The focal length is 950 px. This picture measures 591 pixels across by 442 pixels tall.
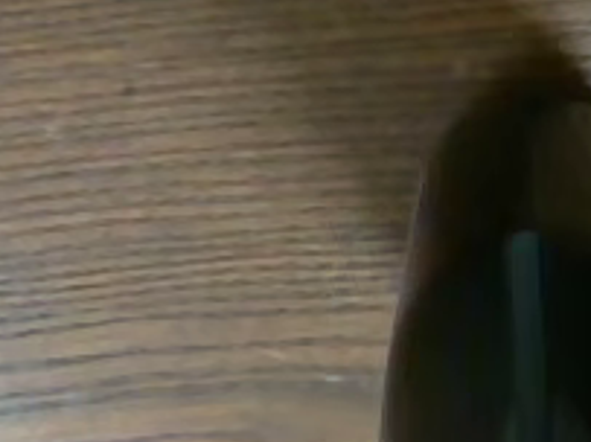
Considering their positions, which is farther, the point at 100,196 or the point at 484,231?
the point at 100,196

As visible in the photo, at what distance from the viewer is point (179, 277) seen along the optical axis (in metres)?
0.163

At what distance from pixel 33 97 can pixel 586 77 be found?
84mm

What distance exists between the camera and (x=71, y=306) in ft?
0.557

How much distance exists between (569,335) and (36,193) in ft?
0.330

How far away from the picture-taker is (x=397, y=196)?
0.491ft

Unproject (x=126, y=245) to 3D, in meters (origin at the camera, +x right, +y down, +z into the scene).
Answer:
(-0.026, 0.004, 0.163)

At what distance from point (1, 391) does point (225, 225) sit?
53 millimetres

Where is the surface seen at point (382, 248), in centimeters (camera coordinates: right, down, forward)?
(1.5, 0.4, 15.4)

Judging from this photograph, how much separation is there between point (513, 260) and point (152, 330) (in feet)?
0.285

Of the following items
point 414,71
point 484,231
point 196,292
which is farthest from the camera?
point 196,292

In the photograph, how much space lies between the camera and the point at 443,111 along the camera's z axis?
0.466 feet

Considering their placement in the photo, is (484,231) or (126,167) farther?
(126,167)

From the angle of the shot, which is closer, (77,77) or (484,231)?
(484,231)

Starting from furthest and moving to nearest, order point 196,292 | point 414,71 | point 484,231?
point 196,292 → point 414,71 → point 484,231

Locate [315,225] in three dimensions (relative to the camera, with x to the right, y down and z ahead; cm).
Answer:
(0.4, 0.1, 15.5)

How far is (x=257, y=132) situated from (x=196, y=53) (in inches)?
0.58

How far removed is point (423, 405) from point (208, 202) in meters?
0.074

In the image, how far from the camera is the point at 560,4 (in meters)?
0.132

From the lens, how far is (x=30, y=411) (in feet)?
0.594

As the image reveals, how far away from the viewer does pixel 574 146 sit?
0.395 ft

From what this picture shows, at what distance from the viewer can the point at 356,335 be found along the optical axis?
0.162 metres

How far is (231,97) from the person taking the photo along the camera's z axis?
0.485 feet
